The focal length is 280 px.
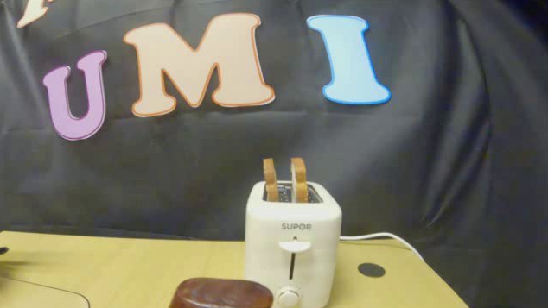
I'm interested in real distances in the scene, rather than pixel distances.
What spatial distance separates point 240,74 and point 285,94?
0.382 ft

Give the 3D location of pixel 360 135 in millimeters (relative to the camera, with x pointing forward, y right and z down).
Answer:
(656, 211, -61)

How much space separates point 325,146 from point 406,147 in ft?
0.722

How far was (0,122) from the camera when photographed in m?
0.562

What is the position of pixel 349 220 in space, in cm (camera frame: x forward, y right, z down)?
(65.8, 19.3, 17.2)

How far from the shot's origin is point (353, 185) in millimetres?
658

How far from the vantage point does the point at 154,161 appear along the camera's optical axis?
65.8 centimetres

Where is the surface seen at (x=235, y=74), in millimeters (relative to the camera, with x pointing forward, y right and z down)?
(647, -79, -219)

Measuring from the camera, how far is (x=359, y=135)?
0.656 metres

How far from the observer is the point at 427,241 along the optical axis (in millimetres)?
651

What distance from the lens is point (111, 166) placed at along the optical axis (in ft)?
2.119

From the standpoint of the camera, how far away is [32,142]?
2.014 feet

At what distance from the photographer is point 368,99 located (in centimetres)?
65.7

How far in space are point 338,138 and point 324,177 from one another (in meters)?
0.110

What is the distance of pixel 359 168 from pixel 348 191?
6.8 centimetres

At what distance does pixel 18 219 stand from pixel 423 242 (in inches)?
48.55

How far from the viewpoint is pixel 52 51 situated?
609mm

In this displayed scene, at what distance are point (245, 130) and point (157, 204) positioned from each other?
1.023 ft
